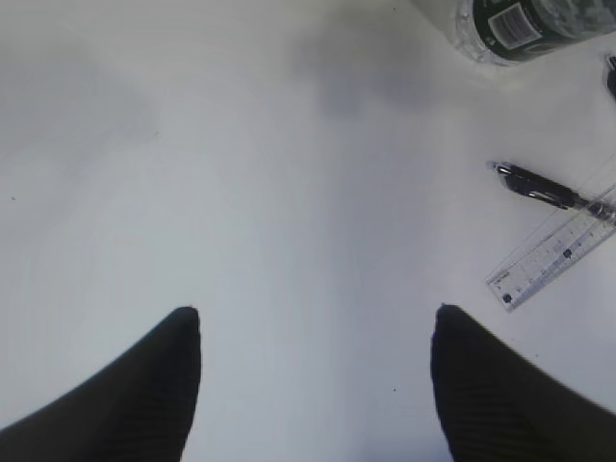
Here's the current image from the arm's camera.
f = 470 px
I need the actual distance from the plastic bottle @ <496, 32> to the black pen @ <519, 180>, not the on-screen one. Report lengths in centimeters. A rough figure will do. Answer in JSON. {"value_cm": 10}
